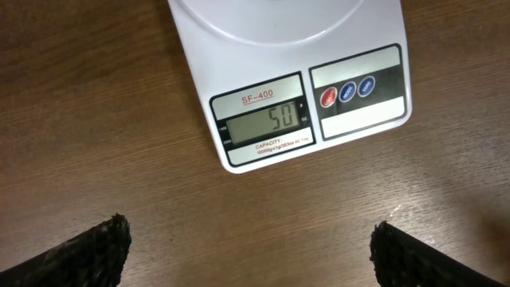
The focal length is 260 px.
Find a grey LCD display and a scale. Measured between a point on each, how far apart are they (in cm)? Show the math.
Grey LCD display: pixel (275, 119), depth ≈ 19.1 cm
Scale: pixel (298, 62), depth ≈ 18.1 cm
Gap across the image ≈ 4.2 cm
Depth gap = 19.1 - 18.1 = 1.0 cm
Straight-line distance = sqrt(gap across the image^2 + depth gap^2) = sqrt(4.2^2 + 1.0^2) = 4.3 cm
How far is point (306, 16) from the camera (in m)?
0.16
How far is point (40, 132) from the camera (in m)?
0.20
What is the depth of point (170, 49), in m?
0.20
